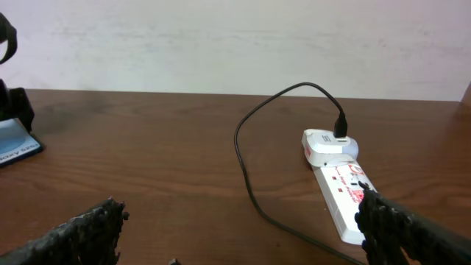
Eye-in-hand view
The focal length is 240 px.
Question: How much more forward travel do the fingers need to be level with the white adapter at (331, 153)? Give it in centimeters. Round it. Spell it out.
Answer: Twenty-two centimetres

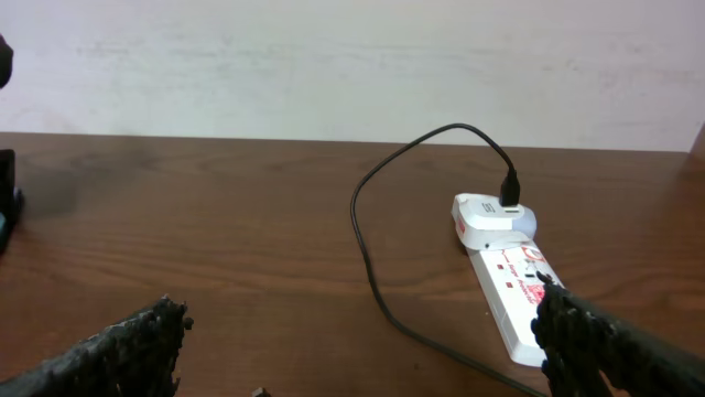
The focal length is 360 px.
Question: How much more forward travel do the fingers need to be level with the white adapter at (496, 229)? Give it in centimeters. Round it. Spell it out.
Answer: Twenty-two centimetres

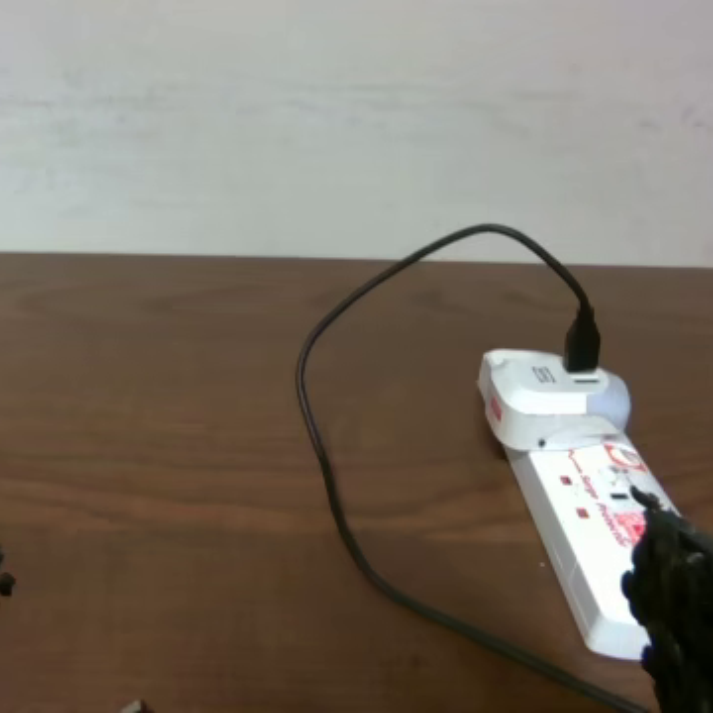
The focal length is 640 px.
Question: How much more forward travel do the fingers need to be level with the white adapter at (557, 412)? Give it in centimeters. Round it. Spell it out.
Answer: Twenty-two centimetres

